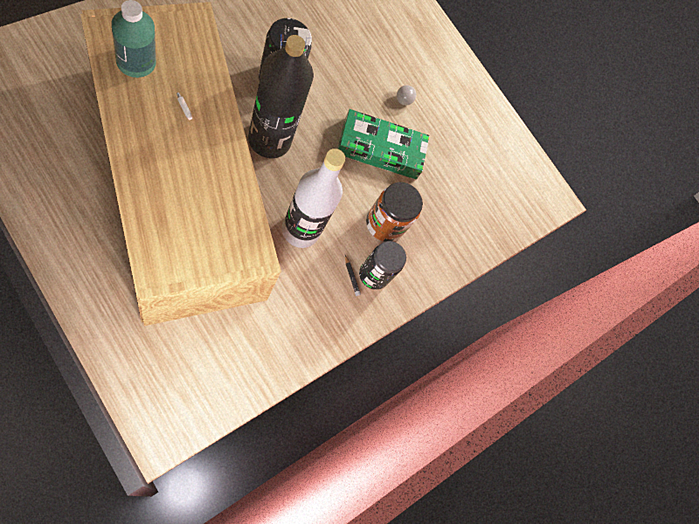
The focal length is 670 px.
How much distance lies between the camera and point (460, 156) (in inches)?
56.94

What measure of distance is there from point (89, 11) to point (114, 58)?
0.099 m

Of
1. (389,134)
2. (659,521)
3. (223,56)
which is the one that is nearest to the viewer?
(223,56)

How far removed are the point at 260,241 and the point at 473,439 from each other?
22.35 inches

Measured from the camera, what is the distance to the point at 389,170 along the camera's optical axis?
4.556ft

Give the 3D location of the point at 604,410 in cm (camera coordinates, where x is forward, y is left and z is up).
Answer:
(210.0, -80.1, -46.9)

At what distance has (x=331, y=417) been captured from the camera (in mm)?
1885

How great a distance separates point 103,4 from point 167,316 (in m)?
0.676

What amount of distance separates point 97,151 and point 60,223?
15.6 cm

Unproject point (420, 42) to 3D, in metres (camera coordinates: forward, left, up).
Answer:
(1.523, -0.162, 0.501)

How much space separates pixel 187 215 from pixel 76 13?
573 mm

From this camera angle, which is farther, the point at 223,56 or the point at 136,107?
the point at 223,56

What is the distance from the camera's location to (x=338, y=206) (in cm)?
133.6

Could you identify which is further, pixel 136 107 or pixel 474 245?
pixel 474 245

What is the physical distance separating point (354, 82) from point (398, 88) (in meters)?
0.101

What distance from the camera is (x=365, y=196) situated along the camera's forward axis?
1358 millimetres

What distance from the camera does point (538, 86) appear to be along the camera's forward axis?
2.469 m

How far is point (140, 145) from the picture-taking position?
1089mm

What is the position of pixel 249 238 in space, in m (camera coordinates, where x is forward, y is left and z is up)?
(1.083, 0.162, 0.038)

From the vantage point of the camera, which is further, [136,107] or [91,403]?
[136,107]

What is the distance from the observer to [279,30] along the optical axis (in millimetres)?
1261

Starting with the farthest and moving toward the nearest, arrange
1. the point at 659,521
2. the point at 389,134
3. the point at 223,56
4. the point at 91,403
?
the point at 659,521 → the point at 389,134 → the point at 223,56 → the point at 91,403

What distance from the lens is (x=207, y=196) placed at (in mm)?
1089
